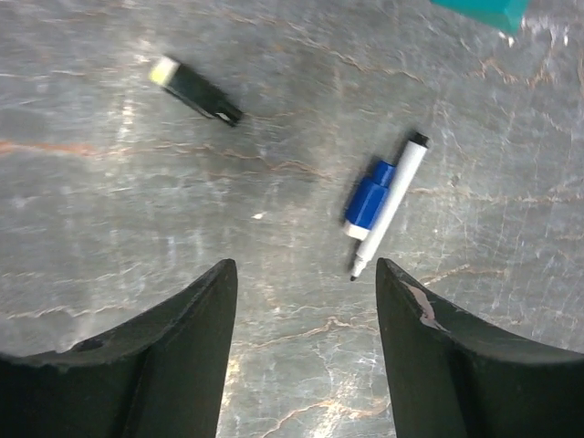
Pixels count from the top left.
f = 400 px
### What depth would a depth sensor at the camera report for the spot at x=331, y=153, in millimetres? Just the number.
196

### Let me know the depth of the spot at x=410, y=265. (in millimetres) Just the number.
227

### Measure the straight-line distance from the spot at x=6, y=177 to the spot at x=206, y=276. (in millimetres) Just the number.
116

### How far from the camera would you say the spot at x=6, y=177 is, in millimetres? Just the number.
177

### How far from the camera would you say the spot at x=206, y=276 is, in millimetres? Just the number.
126

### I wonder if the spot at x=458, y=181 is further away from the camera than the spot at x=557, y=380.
Yes

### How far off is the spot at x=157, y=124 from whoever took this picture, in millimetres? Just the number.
178

